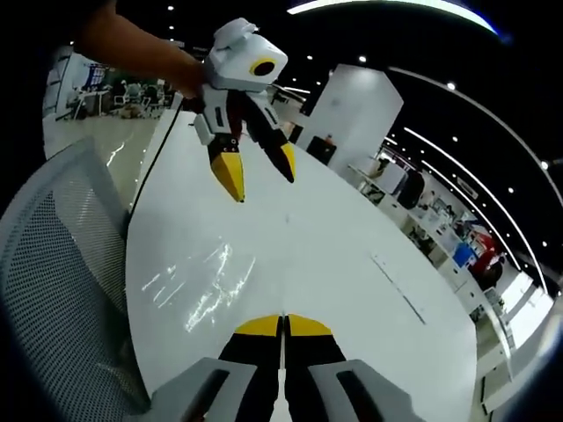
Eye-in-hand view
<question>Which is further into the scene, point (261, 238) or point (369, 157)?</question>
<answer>Point (369, 157), it's more distant.</answer>
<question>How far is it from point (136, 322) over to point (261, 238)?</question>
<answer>27.0 cm</answer>
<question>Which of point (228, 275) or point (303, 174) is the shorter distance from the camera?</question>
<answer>That's point (228, 275).</answer>
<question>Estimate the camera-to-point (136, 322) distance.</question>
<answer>14.3 cm, roughly.</answer>
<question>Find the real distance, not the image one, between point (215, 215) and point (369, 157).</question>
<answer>Just about 284.8 cm.</answer>
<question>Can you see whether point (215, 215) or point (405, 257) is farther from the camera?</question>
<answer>I'd go with point (405, 257).</answer>
